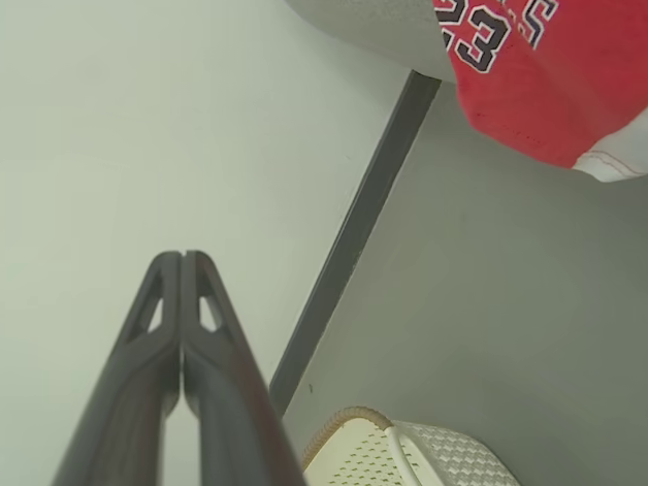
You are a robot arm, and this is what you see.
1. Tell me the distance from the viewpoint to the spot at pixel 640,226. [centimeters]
Approx. 50.5 centimeters.
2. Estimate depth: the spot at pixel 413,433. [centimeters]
Approx. 51.3 centimeters.
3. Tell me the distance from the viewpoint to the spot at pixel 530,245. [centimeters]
Approx. 58.9 centimeters.
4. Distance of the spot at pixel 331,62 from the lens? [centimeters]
Approx. 63.2 centimeters.
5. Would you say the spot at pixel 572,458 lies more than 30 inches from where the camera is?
No.
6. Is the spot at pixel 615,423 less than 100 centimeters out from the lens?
Yes.
